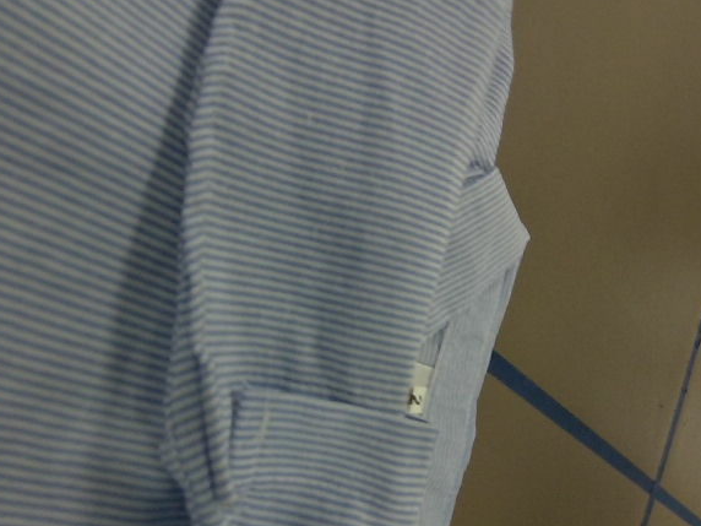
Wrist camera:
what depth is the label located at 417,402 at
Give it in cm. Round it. 21 cm
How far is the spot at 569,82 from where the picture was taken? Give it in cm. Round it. 27 cm
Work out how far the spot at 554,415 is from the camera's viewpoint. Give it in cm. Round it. 29 cm
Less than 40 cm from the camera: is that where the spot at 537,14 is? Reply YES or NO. YES
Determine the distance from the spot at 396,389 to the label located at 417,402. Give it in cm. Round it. 5 cm
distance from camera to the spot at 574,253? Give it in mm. 285 mm
